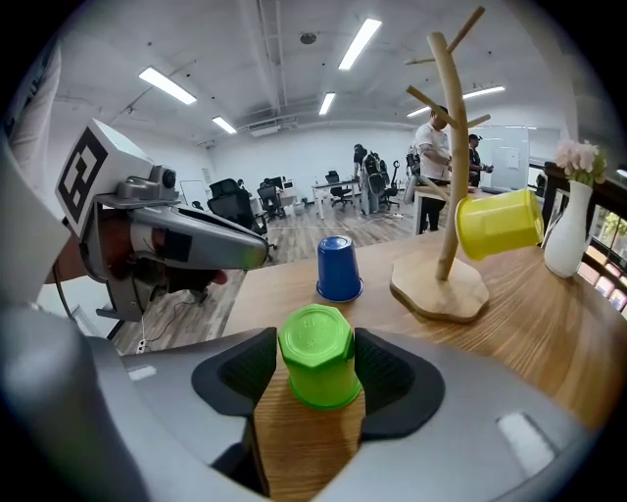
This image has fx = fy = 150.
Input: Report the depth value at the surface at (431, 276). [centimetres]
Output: Roughly 19.2 cm.
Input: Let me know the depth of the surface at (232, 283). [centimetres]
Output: Roughly 169.0 cm.
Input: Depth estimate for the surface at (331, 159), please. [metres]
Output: Roughly 4.494 m.
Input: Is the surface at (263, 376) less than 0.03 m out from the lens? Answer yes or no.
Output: No.
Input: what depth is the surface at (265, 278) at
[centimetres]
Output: Roughly 28.3 cm.
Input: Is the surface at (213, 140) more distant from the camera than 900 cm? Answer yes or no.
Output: No.
